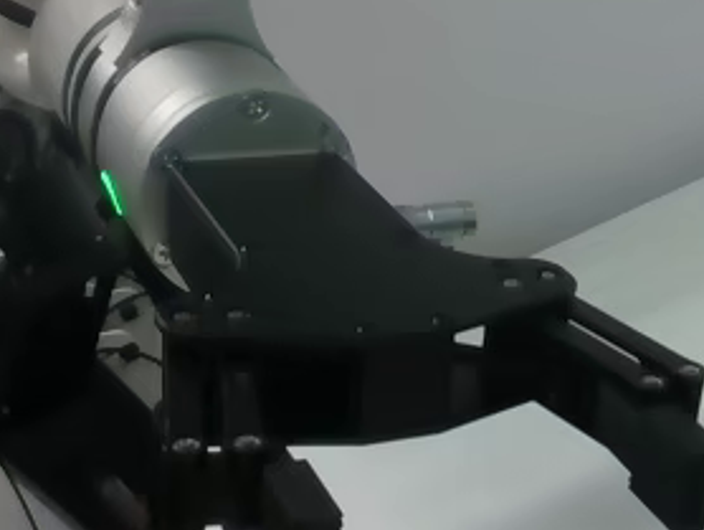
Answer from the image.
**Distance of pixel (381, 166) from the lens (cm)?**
79.5 centimeters

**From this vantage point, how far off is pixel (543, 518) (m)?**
0.502 meters

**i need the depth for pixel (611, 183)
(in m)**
0.802 meters

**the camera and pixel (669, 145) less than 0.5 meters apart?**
No

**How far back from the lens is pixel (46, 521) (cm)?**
178.5 centimeters

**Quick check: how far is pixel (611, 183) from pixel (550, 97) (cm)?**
5.7 centimeters

